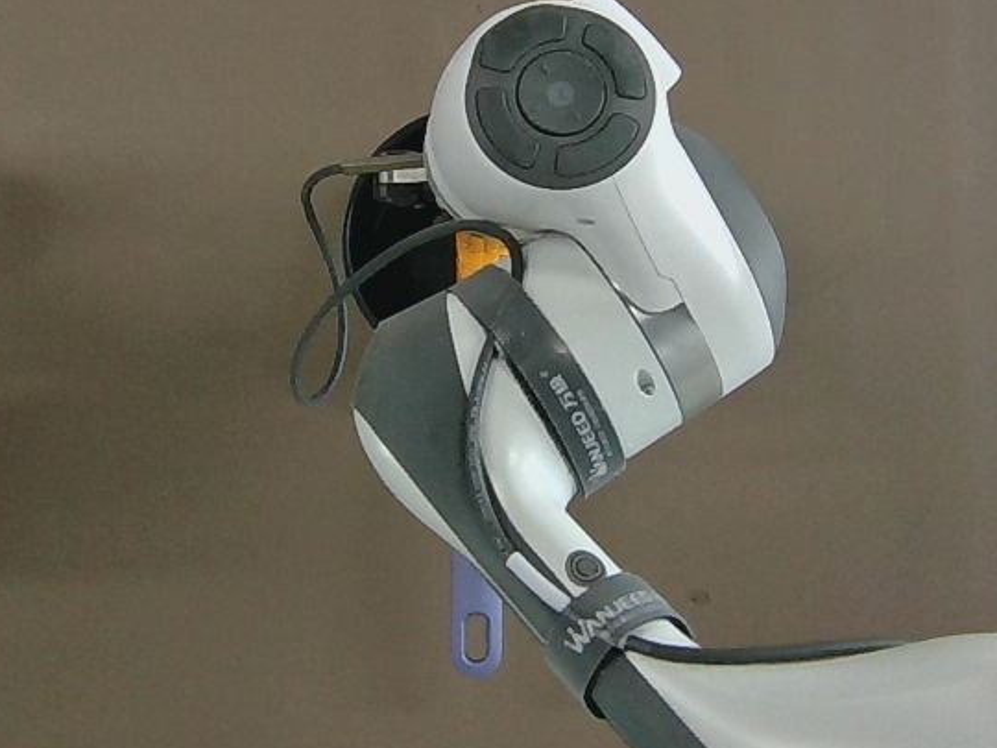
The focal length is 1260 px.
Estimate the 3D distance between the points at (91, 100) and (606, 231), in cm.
53.9
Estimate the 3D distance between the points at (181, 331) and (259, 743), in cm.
27.7
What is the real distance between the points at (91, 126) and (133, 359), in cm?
16.7
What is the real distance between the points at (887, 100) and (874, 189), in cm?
6.5
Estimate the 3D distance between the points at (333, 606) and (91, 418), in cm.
20.8
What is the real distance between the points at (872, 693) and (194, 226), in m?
0.605
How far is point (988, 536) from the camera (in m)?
0.856
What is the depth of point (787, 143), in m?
0.893
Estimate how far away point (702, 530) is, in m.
0.855
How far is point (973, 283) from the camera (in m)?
0.884
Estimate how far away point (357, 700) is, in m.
0.842
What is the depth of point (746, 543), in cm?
85.4
